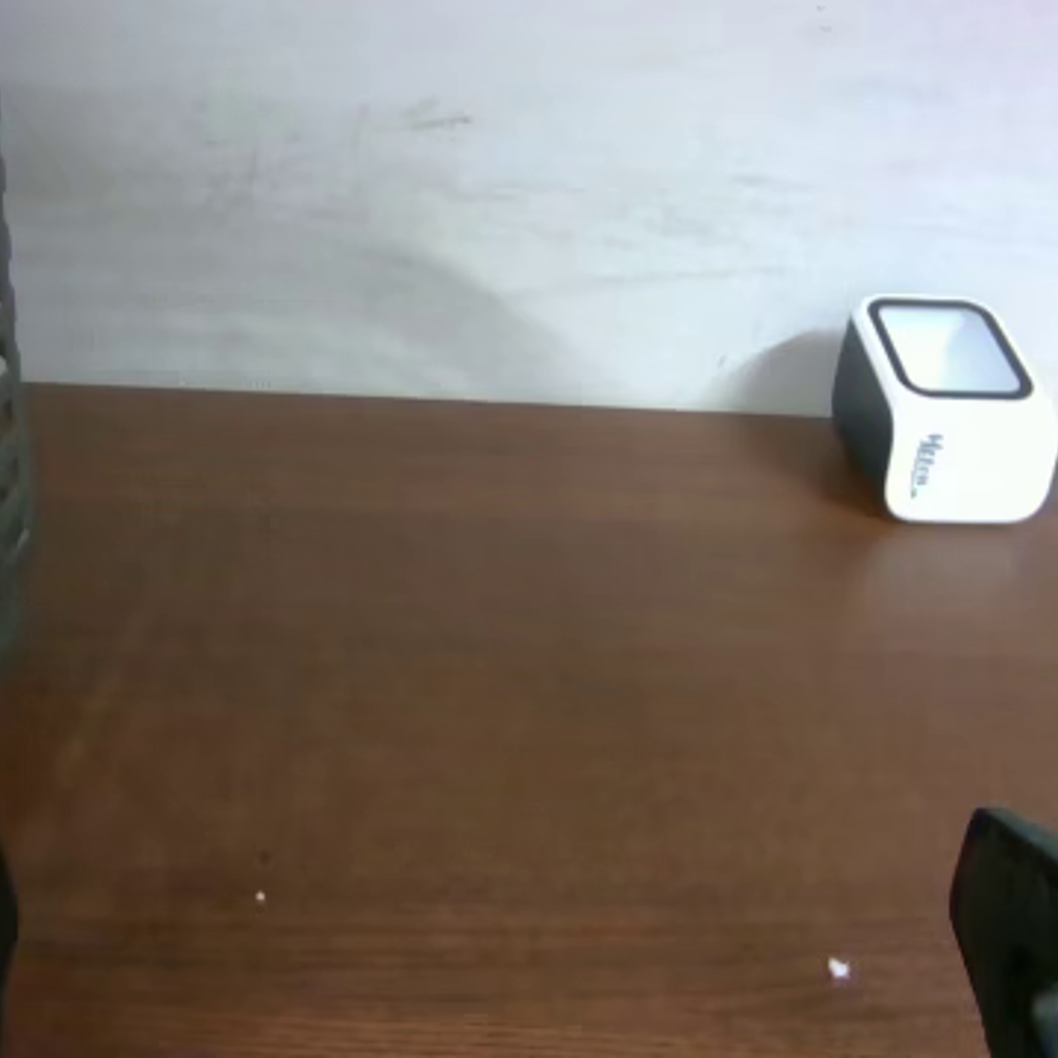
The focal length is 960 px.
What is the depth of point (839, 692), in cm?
38.6
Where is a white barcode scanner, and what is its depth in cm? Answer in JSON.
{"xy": [947, 424], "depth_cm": 48.3}
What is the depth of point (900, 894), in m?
0.301
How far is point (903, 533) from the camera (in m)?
0.501
